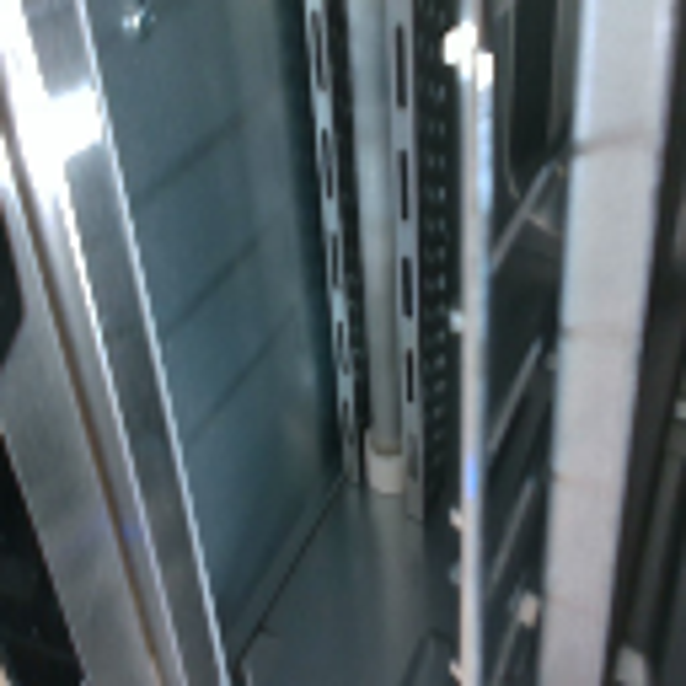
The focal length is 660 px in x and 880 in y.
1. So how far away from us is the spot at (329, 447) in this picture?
221 mm
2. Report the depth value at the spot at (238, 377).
173 mm
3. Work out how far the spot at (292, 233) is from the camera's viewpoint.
183 mm
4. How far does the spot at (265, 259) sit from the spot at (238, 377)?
24 mm
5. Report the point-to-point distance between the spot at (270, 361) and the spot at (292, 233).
27 mm
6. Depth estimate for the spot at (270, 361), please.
185 mm
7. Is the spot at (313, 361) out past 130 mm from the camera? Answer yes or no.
yes
